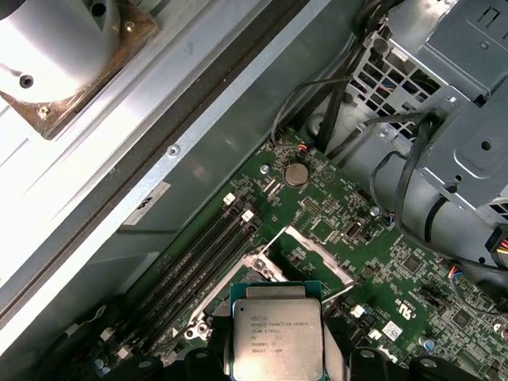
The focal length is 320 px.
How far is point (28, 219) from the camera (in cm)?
30.0
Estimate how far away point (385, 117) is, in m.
0.274
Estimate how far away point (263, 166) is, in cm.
27.5
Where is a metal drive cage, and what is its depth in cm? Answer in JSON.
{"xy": [468, 115], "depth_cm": 19.2}
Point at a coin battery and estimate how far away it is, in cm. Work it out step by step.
Pixel: (295, 174)
Opposite edges: (284, 175), (308, 175)
Span in the image = 308 - 284 = 24 px
Actual span ≈ 2.0 cm
Depth = focal length × actual span / span in the image = 320 × 2.0 / 24 = 26.7 cm
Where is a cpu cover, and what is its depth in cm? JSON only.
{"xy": [319, 252], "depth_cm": 26.4}
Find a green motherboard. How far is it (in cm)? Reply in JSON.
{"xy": [397, 270], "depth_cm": 26.2}
